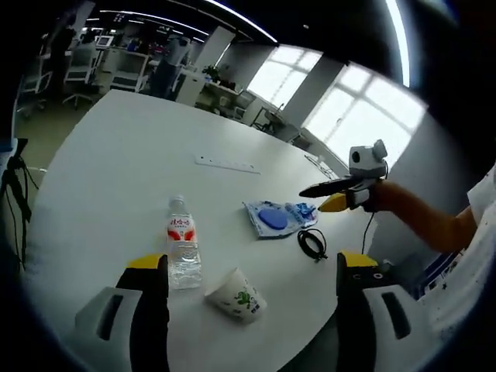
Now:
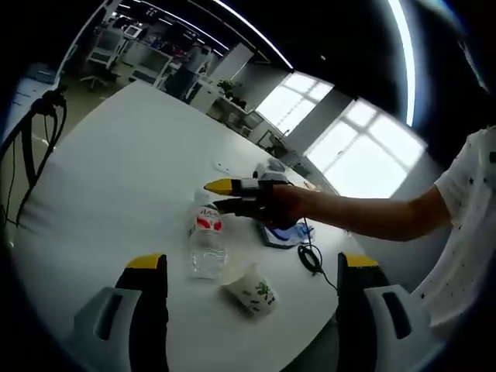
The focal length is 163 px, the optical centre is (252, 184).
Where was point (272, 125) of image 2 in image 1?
[265, 102]
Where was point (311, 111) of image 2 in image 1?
[303, 81]
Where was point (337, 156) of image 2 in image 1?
[336, 123]
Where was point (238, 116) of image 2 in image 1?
[229, 98]
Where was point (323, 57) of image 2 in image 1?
[306, 26]
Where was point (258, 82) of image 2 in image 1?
[244, 61]
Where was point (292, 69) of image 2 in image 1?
[277, 43]
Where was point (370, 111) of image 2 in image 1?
[363, 75]
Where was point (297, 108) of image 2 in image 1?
[288, 81]
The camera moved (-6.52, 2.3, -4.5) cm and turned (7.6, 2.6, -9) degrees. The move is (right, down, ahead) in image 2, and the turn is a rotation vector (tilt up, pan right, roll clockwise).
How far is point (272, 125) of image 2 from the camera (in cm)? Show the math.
Match in image 1: (265, 102)
Lens distortion: too large to triangulate
Depth by eye: about 394.1 cm
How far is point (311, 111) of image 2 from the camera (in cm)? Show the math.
Match in image 1: (303, 81)
Lens distortion: too large to triangulate
Depth by eye: about 319.8 cm
